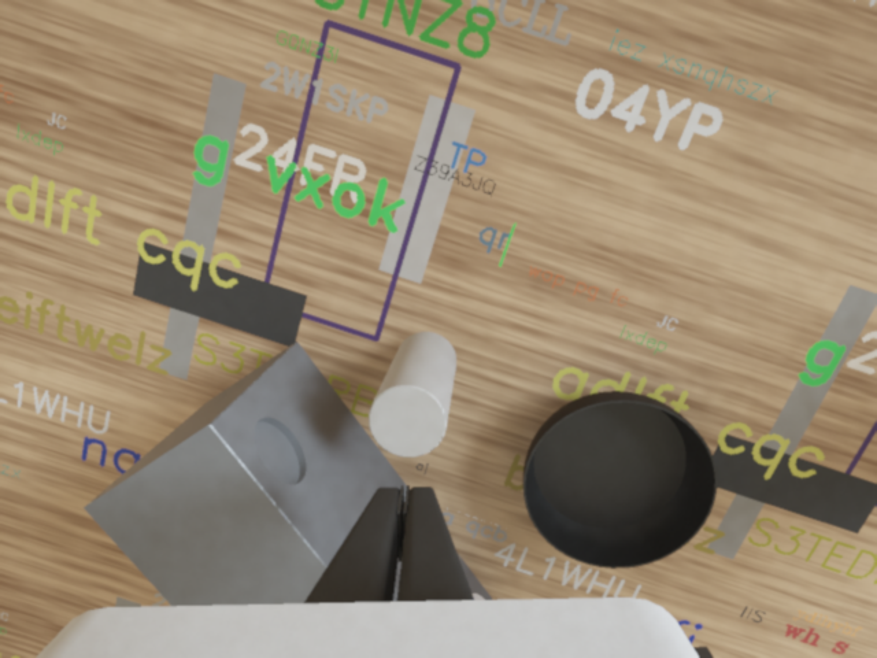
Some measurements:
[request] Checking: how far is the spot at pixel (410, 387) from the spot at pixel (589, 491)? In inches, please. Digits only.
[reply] 5.0
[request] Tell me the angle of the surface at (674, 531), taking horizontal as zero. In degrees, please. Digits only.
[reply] 81
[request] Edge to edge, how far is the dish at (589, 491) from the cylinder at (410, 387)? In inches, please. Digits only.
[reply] 1.7
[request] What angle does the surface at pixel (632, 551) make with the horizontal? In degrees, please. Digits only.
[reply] 83
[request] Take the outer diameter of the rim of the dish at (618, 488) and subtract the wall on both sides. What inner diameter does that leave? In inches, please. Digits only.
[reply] 3.3
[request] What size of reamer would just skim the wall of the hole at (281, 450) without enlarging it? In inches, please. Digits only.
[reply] 1.1
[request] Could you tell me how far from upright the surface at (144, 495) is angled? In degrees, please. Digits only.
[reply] 90
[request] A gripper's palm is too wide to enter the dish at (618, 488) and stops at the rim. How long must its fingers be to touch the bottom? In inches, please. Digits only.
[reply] 0.9
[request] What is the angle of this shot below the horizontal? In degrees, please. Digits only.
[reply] 73
